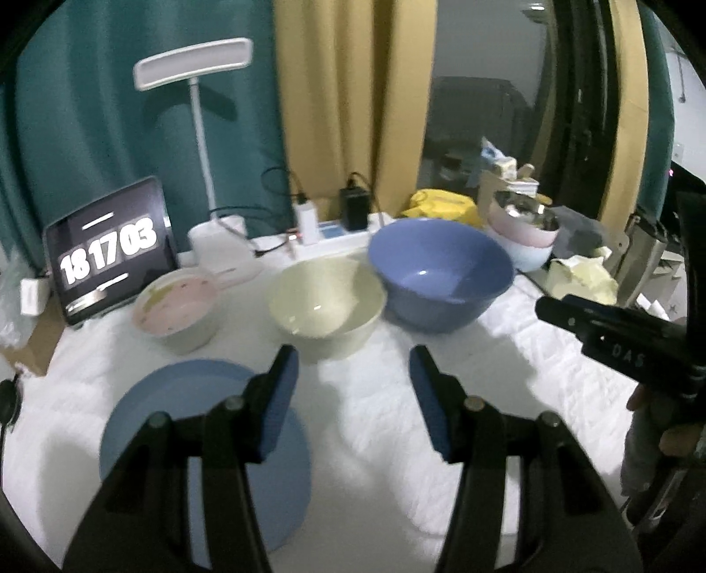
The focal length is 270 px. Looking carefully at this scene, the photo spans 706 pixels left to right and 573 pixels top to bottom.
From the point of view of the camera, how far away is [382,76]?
1.119 feet

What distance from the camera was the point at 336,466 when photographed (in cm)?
18.6

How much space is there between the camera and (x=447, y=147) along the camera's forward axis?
2.372 ft

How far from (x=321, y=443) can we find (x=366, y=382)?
7.6 cm

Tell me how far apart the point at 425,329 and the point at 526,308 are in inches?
6.61

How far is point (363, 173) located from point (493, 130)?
0.727 meters

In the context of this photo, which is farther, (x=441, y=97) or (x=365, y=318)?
(x=441, y=97)

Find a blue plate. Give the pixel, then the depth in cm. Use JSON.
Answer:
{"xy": [185, 410], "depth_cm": 20.1}

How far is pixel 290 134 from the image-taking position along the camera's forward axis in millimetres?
379

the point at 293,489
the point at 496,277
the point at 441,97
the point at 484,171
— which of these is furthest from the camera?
the point at 441,97

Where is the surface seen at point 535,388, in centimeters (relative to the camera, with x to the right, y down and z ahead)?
(19.7, 11.2, 22.6)

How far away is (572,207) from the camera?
81.0cm

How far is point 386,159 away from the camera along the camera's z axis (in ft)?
1.391

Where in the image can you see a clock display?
(108,251)

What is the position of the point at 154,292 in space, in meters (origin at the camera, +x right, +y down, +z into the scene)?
(-0.256, 0.010, 0.286)

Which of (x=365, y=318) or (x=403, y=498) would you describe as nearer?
(x=403, y=498)

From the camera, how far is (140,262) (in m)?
0.328

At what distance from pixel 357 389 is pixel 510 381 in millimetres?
163

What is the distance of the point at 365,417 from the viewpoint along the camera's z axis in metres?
0.224
